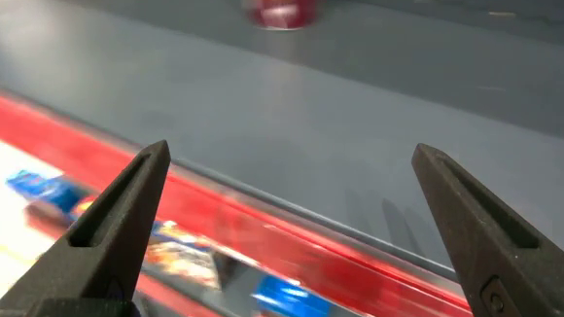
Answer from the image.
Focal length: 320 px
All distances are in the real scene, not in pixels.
- pixel [394, 139] distance from pixel [552, 165]: 10 cm
- pixel [245, 69] depth value: 26 cm
- range to pixel [552, 165]: 20 cm
